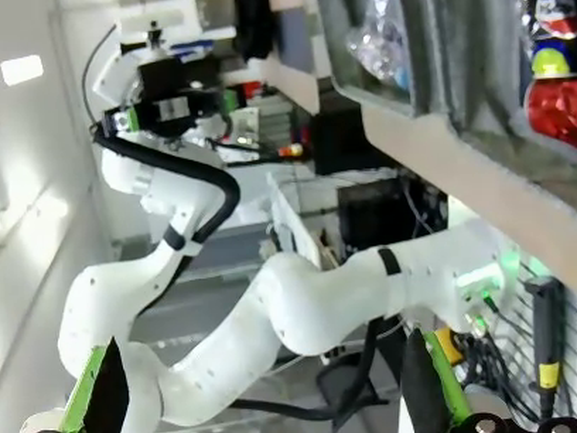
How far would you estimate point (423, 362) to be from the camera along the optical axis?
5.47 inches

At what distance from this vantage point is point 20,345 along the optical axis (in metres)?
2.932

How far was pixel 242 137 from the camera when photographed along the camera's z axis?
7.126 feet

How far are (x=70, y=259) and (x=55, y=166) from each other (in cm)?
88.3

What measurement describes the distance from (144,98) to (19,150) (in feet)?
11.942

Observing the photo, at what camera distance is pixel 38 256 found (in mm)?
3621

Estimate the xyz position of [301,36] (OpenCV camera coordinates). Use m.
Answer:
(0.060, -0.654, 1.821)

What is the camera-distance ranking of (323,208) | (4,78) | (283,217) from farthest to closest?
(4,78), (323,208), (283,217)

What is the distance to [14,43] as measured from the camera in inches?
154.05

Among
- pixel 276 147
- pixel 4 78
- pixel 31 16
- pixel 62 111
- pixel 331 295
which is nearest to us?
pixel 331 295

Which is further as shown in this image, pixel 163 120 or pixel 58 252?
pixel 58 252

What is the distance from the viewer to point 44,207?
3970 millimetres

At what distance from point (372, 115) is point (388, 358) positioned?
1.947 metres

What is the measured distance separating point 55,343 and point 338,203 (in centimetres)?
236.8

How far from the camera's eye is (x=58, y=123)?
4.817 metres

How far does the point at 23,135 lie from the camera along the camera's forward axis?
376.7 centimetres

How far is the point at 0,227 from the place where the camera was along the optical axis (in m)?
3.064

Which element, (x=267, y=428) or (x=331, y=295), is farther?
(x=267, y=428)

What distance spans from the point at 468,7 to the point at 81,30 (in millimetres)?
6157

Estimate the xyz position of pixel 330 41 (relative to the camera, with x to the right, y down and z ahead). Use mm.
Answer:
(71, -277, 799)

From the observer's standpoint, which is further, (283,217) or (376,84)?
(283,217)

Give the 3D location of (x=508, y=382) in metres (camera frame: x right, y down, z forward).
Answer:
(0.380, 0.278, 0.802)

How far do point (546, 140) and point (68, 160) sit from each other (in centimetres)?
519.4
